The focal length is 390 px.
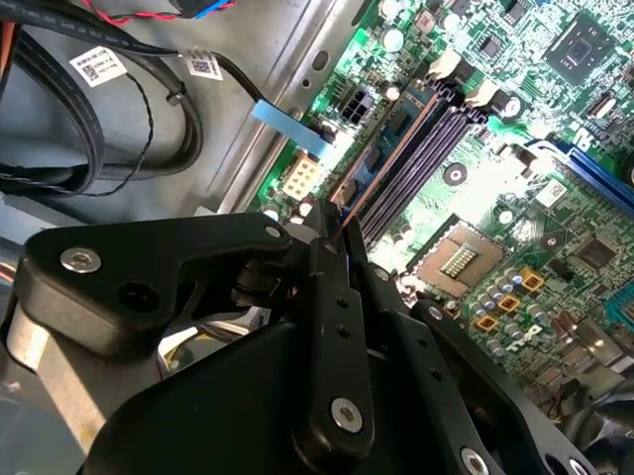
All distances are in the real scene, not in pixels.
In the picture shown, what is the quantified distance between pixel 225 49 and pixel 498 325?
22.7cm

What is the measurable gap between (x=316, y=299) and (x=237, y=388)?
0.03 m

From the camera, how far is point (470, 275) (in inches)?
8.97

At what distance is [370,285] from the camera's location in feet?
0.38

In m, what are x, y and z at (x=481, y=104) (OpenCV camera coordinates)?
(0.069, -0.055, 0.163)

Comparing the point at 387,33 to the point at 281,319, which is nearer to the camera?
the point at 281,319

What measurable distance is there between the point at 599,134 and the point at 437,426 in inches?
7.46

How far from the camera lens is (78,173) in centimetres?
17.9

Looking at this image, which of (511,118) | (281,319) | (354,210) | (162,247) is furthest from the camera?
(511,118)

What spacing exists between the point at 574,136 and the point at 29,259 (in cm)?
22.1

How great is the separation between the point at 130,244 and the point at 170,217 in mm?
149

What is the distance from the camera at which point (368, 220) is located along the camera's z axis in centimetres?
20.3

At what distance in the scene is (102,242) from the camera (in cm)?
7.4

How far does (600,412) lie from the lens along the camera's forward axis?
8.34 inches

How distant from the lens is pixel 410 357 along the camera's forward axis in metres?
0.08

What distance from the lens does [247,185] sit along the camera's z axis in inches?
8.14

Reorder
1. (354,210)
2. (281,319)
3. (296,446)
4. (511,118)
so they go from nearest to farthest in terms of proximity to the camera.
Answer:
(296,446) → (281,319) → (354,210) → (511,118)

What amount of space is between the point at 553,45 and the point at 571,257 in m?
0.12

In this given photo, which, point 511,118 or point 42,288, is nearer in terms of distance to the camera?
point 42,288

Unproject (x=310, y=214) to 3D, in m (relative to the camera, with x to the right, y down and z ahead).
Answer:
(-0.002, -0.009, 0.151)

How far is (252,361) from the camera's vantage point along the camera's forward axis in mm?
73

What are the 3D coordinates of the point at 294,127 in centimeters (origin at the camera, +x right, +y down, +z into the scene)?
(-0.9, -4.6, 16.3)
